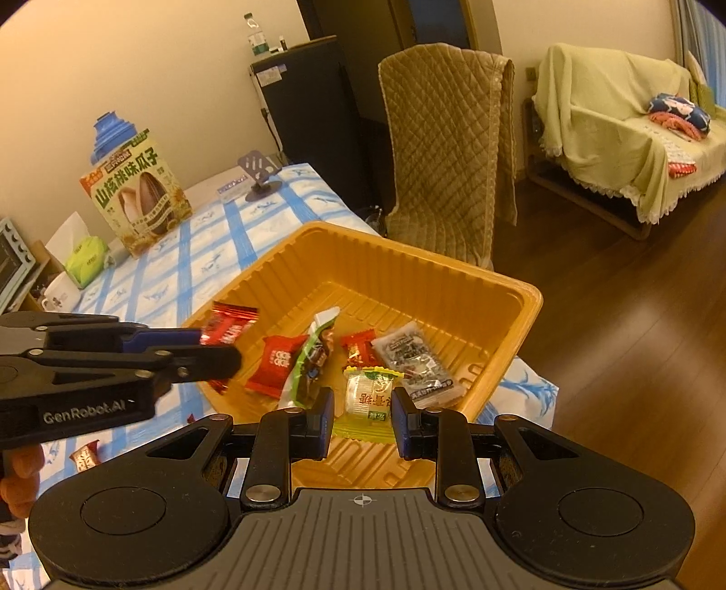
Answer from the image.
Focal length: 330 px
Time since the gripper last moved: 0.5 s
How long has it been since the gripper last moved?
It has been 0.5 s since the gripper last moved.
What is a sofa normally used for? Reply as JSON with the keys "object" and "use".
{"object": "sofa", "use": "sitting or resting on"}
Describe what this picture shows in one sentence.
Black grippers are working around an orange-yellow bin of small wrapped packets on a table with a blue and white cloth, with a covered chair and a sofa in the background.
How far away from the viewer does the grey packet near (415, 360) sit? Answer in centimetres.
I'd say 26.4 centimeters.
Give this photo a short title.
Robot grippers sorting snacks
